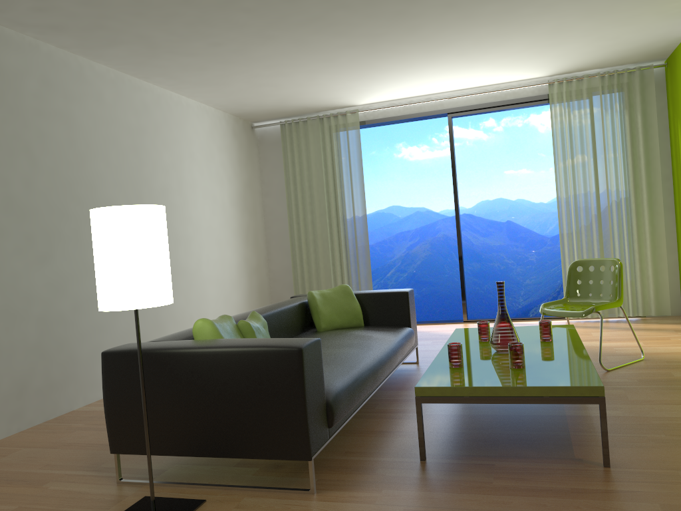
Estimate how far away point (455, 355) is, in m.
3.04
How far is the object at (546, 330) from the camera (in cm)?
358.0
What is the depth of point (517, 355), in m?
2.91
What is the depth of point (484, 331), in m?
3.71
